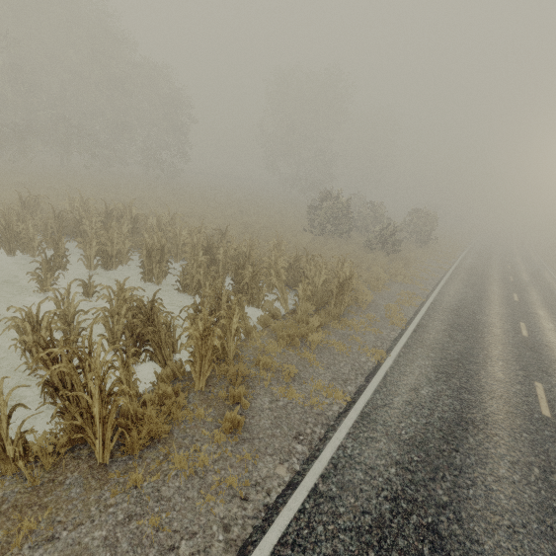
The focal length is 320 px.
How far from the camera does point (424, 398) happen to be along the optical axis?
7.40m

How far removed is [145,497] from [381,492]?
11.5ft

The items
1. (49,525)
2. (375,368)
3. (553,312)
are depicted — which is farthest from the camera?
(553,312)

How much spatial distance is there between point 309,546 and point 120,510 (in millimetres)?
2512

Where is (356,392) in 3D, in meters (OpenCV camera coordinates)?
(1.82, 2.67, 7.39)

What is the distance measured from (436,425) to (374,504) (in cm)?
264

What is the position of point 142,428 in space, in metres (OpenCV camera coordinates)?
(-2.19, 2.42, 5.12)

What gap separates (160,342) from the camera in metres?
7.41

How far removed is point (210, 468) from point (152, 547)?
124 cm

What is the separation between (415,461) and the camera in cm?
561

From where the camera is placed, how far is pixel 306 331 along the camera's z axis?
946 cm

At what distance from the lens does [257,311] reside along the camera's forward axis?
37.0 feet

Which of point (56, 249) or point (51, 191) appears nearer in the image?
point (56, 249)

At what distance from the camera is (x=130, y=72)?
97.7 feet

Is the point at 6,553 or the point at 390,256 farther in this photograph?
the point at 390,256

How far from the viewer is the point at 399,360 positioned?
891 centimetres

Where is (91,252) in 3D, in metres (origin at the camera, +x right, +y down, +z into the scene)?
(-6.65, -0.92, 11.24)

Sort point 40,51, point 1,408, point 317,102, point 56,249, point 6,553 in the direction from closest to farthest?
point 6,553 < point 1,408 < point 56,249 < point 40,51 < point 317,102

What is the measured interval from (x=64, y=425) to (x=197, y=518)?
7.34ft

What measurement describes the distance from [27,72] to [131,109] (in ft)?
26.2

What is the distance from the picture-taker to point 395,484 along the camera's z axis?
5.11 meters

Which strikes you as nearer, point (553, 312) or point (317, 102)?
point (553, 312)
